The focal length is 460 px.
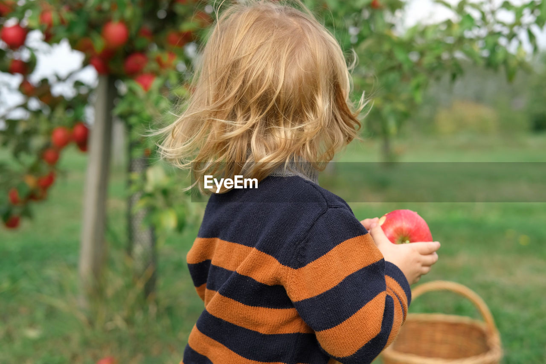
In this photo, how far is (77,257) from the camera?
379 centimetres

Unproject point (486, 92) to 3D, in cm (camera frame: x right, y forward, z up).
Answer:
(945, 2053, 394)

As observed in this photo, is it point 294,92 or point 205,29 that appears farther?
point 205,29

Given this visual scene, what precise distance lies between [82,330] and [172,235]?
2179mm

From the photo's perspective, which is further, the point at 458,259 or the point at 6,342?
the point at 458,259

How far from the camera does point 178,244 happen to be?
4316mm

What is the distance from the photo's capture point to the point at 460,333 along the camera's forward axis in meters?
2.25

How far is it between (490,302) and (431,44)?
1.99 metres

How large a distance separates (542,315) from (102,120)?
108 inches

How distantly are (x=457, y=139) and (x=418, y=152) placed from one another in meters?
4.15

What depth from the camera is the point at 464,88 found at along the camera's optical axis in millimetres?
15859

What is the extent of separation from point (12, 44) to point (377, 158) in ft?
37.4

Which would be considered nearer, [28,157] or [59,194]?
[28,157]

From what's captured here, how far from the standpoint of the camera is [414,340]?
7.71 feet

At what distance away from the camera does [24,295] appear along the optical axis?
295 centimetres

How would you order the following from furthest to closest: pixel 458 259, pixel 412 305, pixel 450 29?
pixel 458 259
pixel 412 305
pixel 450 29

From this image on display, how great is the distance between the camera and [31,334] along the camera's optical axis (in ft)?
7.95

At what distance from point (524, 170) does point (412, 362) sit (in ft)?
26.2

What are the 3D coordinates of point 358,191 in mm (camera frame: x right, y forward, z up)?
(1379, 7527, -159)

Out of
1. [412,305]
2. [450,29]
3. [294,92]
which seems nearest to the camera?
[294,92]

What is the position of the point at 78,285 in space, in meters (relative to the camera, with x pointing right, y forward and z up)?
(-1.00, 2.39, -0.53)

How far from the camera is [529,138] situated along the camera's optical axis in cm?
1798

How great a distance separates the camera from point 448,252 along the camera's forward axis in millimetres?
4066
